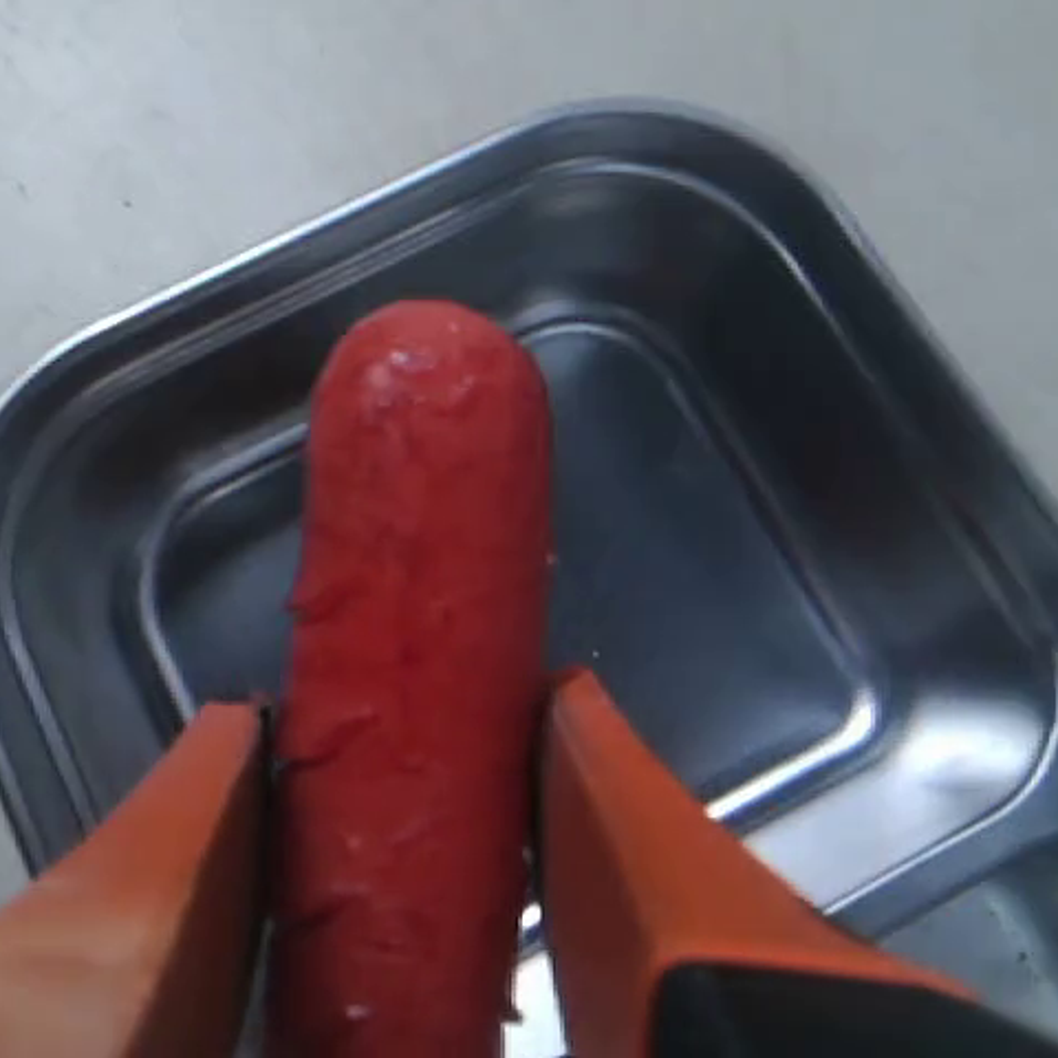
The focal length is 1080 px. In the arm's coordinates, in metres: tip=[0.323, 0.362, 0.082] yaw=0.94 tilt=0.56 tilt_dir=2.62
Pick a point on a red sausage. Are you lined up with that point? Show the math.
Red sausage: at (413, 664)
Spot straight below the gripper: (432, 743)
Offset right in the image ≈ 0.002 m
Offset up in the image ≈ 0.011 m
Image right, in the arm's axes = (cos(yaw), sin(yaw)) = (cos(0.94), sin(0.94)) = (0.590, 0.808)
Image up, in the arm's axes = (-sin(yaw), cos(yaw)) = (-0.808, 0.590)
Move = offset right × image right + offset up × image up = 0.002 × (0.590, 0.808) + 0.011 × (-0.808, 0.590) = (-0.008, 0.008) m
Goal = tip + move = (0.323, 0.362) + (-0.008, 0.008) = (0.315, 0.370) m
Length of the move = √((-0.008)² + 0.008²) = 0.011 m
Lined up (within 0.02 m)? 0.011 < 0.02, so yes
